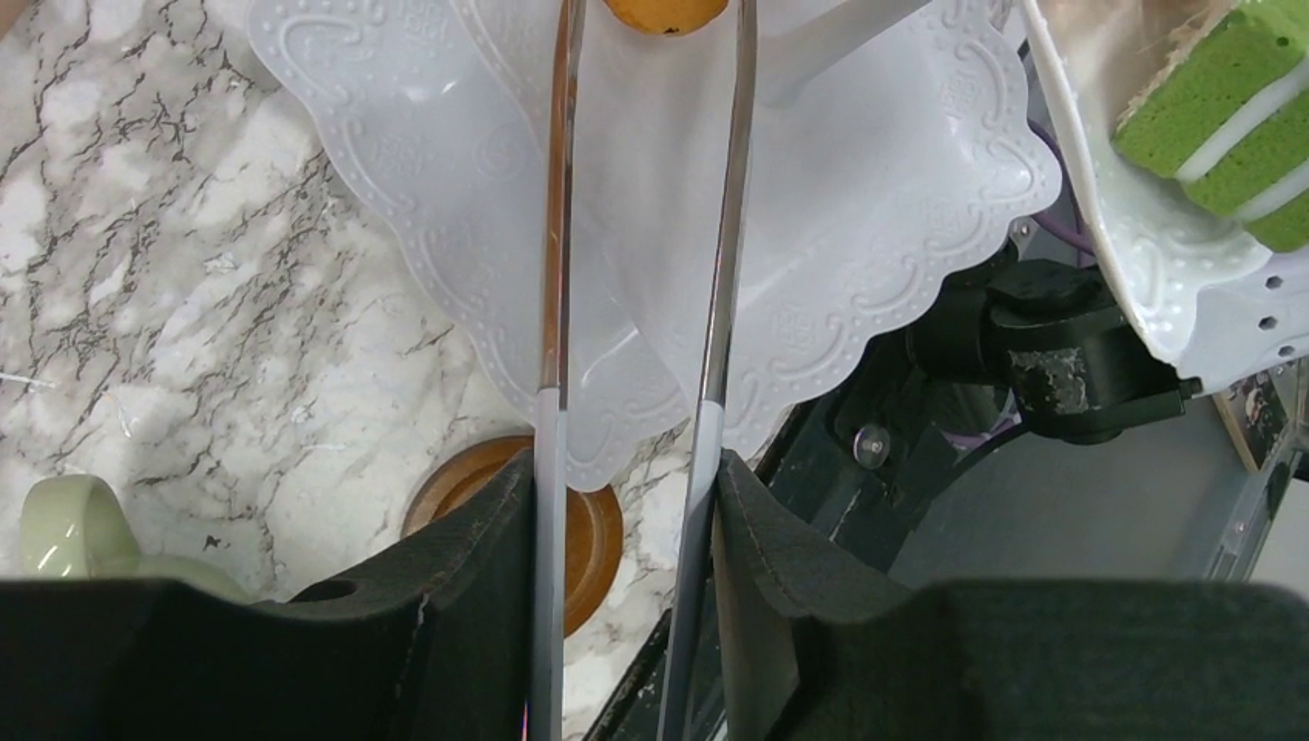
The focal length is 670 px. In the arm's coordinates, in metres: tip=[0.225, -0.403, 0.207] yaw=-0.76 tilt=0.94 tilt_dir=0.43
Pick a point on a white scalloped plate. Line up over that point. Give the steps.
White scalloped plate: pixel (425, 127)
Where the gripper would land: (458, 409)
Gap right in the image ~ -0.017 m
Gap up in the image ~ 0.126 m
Image right, in the arm's axes = (cos(yaw), sin(yaw)) = (cos(-0.76), sin(-0.76)) = (0.725, -0.689)
Image up, in the arm's axes = (-sin(yaw), cos(yaw)) = (0.689, 0.725)
Move = gap right * image right + gap up * image up = -0.017 * (0.725, -0.689) + 0.126 * (0.689, 0.725) = (0.074, 0.103) m
Goal = tip + move = (0.225, -0.403) + (0.074, 0.103) = (0.299, -0.300) m
Length of the move = sqrt(0.074**2 + 0.103**2) = 0.127 m
Lined up already (within 0.02 m)? 0.127 >= 0.02, so no
